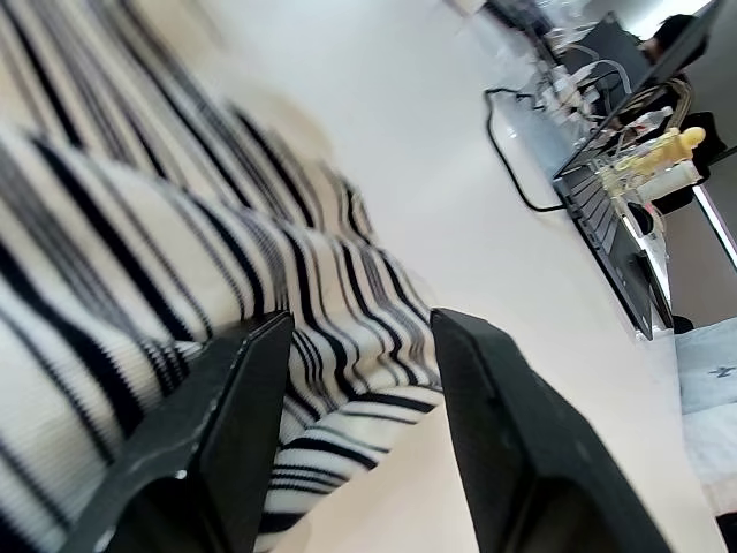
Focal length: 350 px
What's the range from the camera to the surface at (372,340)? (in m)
Approx. 0.128 meters.
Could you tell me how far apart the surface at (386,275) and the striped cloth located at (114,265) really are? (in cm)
Approx. 10.2 centimeters.
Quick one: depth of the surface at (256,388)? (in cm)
Approx. 6.9 centimeters.
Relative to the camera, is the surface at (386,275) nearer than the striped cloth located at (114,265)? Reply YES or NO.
NO.
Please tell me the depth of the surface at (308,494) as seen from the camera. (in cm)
Approx. 9.1 centimeters.
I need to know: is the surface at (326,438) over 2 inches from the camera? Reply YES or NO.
YES.
